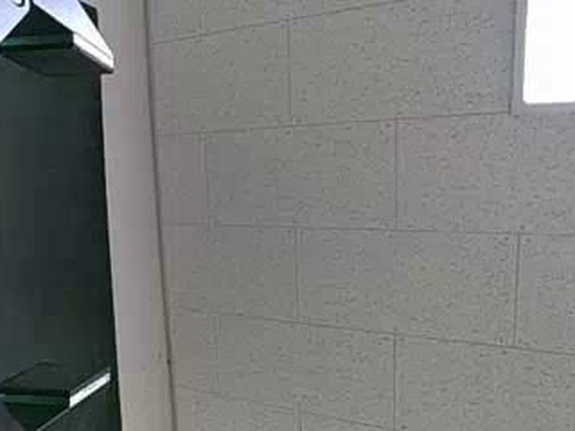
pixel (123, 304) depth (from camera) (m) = 1.19
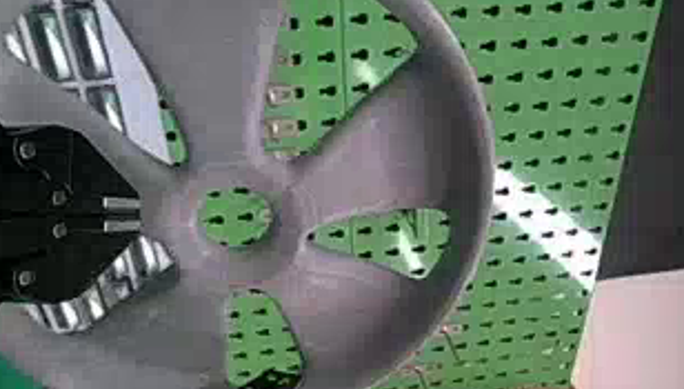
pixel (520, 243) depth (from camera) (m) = 0.90
